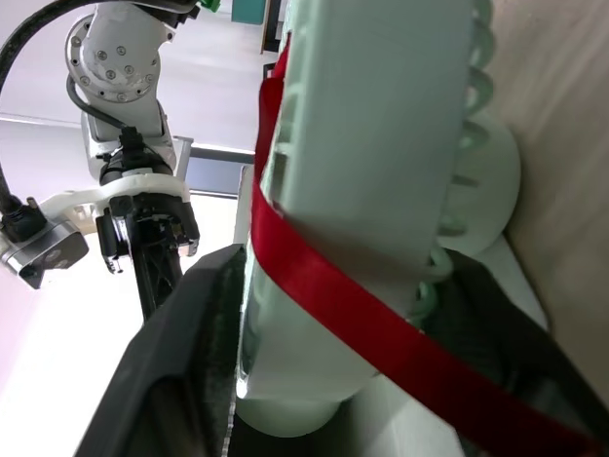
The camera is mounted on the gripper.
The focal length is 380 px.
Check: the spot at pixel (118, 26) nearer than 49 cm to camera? Yes.
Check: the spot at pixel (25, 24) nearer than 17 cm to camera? No.
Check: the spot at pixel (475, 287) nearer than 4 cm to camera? No.
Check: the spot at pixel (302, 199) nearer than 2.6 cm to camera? No.
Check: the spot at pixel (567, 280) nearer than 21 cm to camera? Yes.
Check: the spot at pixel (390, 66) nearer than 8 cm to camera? Yes.
